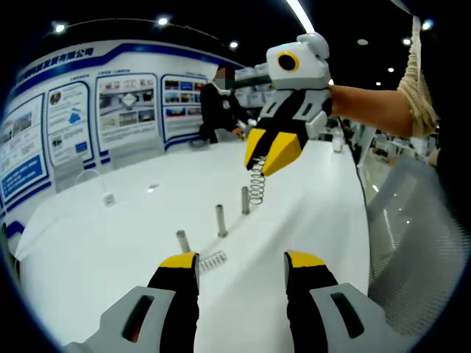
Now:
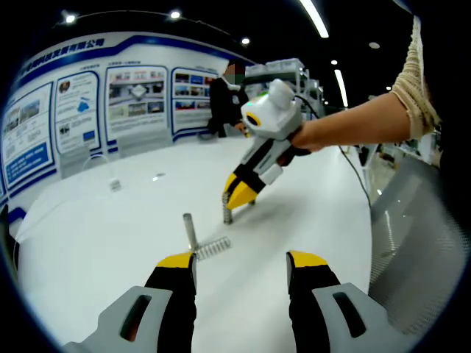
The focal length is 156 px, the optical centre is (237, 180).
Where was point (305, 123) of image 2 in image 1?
moved
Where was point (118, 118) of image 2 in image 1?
[110, 128]
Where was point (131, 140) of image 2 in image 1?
[123, 149]
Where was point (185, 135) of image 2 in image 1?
[177, 143]
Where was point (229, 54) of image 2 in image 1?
[218, 58]
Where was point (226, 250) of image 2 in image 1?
[222, 264]
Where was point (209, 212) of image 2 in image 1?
[204, 223]
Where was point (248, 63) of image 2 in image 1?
[237, 67]
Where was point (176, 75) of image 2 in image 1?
[166, 82]
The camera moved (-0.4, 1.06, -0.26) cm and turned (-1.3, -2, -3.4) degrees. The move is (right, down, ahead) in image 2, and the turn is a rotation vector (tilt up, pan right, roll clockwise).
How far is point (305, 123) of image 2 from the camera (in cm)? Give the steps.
Same point in image 1: it moved, so can't triangulate
Depth by eye: about 22.0 cm
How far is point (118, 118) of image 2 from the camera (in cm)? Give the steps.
Same point in image 1: (110, 128)
Lens distortion: too large to triangulate
Depth by eye: about 146.6 cm
